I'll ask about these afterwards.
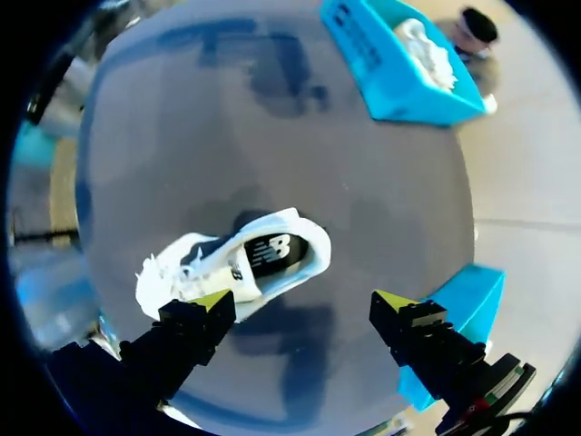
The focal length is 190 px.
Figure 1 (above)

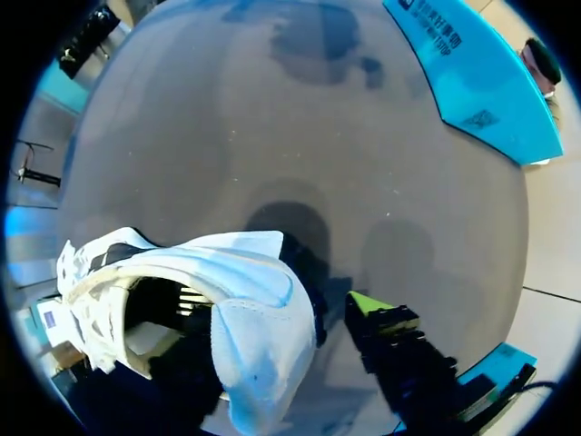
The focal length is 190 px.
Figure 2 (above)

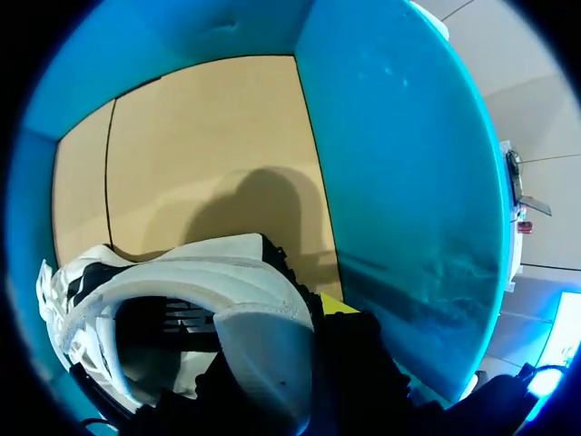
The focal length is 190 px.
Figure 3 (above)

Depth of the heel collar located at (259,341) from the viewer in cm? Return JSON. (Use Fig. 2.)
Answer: {"answer_cm": 5.4}
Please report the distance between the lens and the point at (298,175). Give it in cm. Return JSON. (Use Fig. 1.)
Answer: {"answer_cm": 28.1}
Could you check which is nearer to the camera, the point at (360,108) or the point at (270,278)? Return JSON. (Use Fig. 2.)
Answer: {"answer": "point at (270,278)"}
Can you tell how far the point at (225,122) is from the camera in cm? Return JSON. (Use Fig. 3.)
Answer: {"answer_cm": 13.6}
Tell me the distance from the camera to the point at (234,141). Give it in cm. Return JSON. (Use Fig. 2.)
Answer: {"answer_cm": 14.5}
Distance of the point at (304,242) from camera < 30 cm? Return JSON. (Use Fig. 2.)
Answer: {"answer": true}
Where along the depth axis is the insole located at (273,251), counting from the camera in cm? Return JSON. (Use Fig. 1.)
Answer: {"answer_cm": 23.6}
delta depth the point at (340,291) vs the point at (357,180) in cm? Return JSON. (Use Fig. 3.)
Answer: {"answer_cm": 5.4}
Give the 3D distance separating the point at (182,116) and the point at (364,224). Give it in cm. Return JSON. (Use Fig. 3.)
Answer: {"answer_cm": 17.3}
